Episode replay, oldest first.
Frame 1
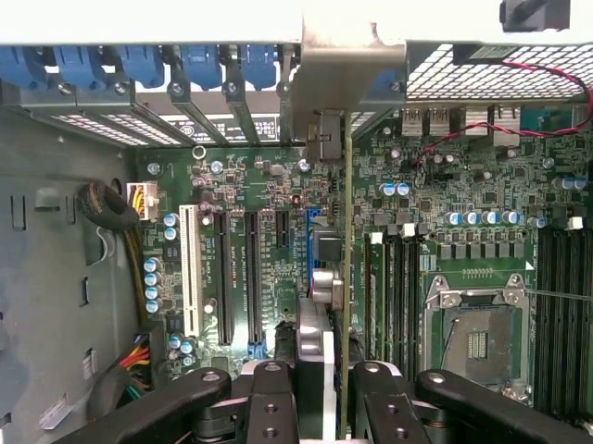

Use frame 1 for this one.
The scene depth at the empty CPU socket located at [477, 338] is twenty-six centimetres.
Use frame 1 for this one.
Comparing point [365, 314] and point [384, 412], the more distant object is point [365, 314].
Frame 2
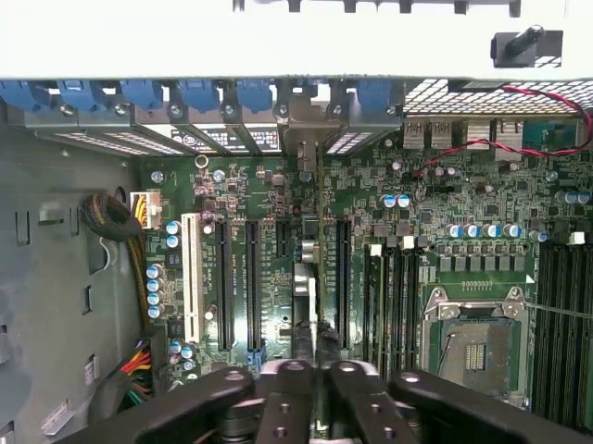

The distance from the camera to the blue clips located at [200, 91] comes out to twelve centimetres.
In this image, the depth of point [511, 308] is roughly twenty-five centimetres.
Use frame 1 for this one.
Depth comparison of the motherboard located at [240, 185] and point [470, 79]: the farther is the motherboard located at [240, 185].
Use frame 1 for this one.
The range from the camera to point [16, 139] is fourteen centimetres.
